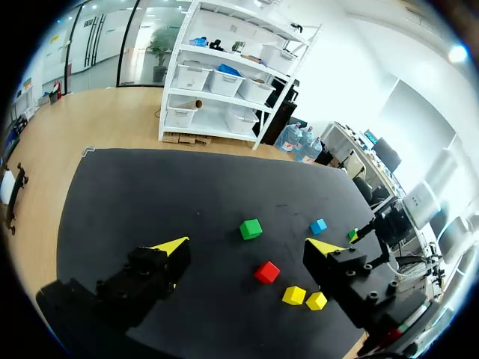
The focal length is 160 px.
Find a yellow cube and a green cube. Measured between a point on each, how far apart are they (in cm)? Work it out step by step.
Yellow cube: pixel (295, 295), depth ≈ 22.6 cm
Green cube: pixel (250, 228), depth ≈ 29.4 cm
Difference across the image ≈ 14.5 cm
Depth difference = 29.4 - 22.6 = 6.8 cm
Straight-line distance = √(difference across the image² + depth difference²) = √(14.5² + 6.8²) = 16.0 cm
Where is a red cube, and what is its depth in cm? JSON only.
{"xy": [268, 271], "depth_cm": 24.6}
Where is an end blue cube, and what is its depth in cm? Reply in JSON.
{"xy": [318, 226], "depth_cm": 37.6}
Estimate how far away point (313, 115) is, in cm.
229.0
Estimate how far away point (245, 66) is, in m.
1.435
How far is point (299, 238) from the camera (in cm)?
35.9
